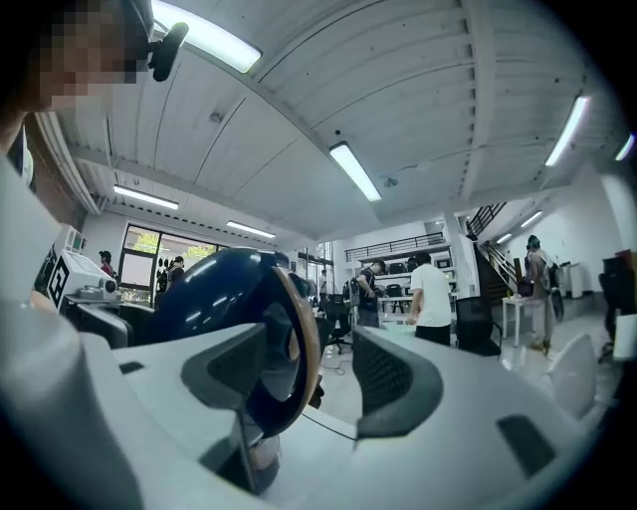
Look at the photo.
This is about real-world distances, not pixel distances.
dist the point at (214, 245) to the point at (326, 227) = 3449 mm
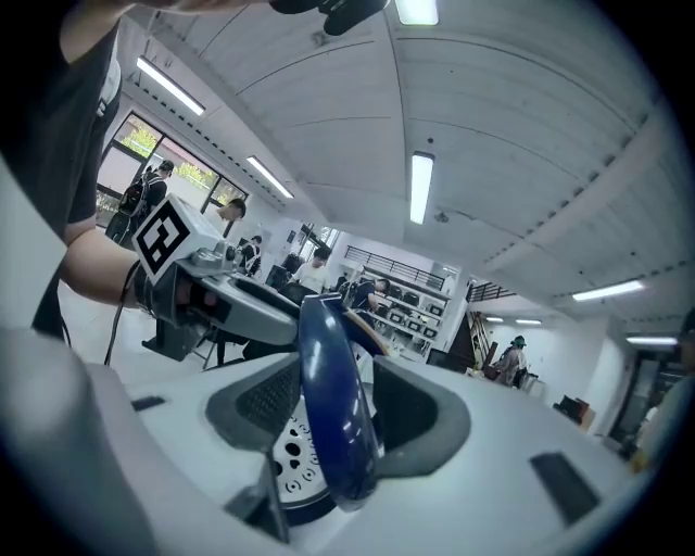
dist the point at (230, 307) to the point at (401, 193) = 2673 mm
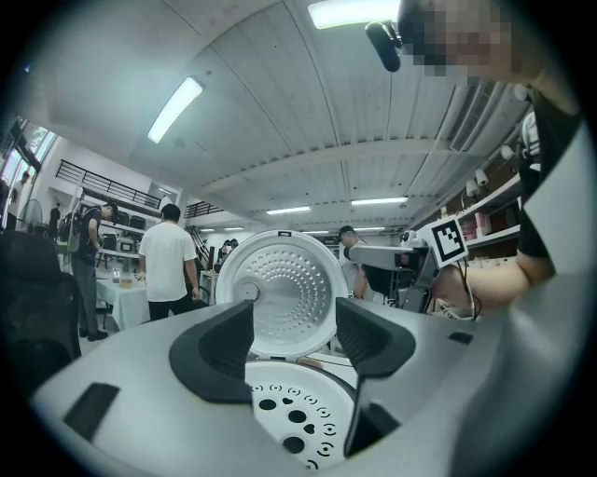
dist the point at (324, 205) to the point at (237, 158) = 2689 mm
